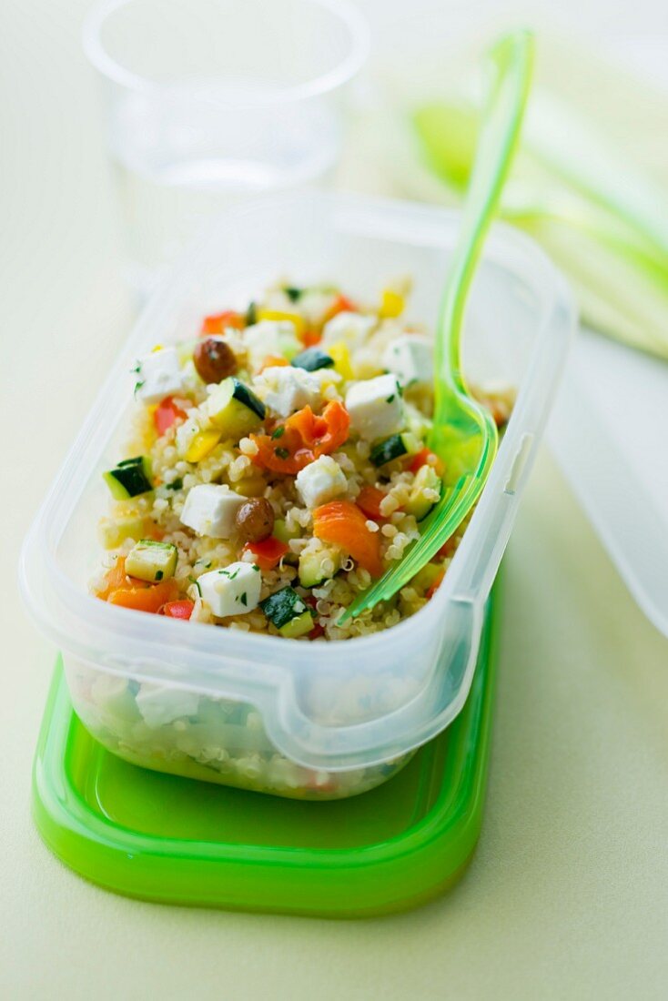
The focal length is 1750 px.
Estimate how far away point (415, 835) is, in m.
0.413
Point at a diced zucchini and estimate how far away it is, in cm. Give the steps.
Pixel: (235, 409)
Opposite edges: (218, 386), (250, 430)
Apparent span = sqrt((250 - 218)^2 + (430 - 386)^2) = 54 px
Actual span: about 1.3 cm
Distance from the camera = focal length * actual span / apparent span = 1750 * 1.3 / 54 = 42.1 cm
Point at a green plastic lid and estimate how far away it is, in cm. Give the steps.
Pixel: (266, 830)
Opposite edges: (37, 826), (478, 822)
Apparent span = sqrt((478 - 37)^2 + (826 - 822)^2) = 441 px
Actual span: about 10.5 cm
Distance from the camera = focal length * actual span / apparent span = 1750 * 10.5 / 441 = 41.7 cm
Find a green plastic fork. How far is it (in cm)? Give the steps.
Pixel: (451, 391)
Opposite edges: (391, 596), (520, 31)
Apparent span = sqrt((520 - 391)^2 + (596 - 31)^2) = 580 px
Actual span: about 15.2 cm
Distance from the camera = focal length * actual span / apparent span = 1750 * 15.2 / 580 = 45.9 cm
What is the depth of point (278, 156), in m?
0.565
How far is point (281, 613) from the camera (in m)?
0.406
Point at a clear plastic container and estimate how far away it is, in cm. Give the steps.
Pixel: (287, 679)
Opposite edges: (187, 773), (437, 213)
Apparent span = sqrt((437 - 187)^2 + (773 - 213)^2) = 613 px
Actual span: about 14.2 cm
Distance from the camera = focal length * actual span / apparent span = 1750 * 14.2 / 613 = 40.5 cm
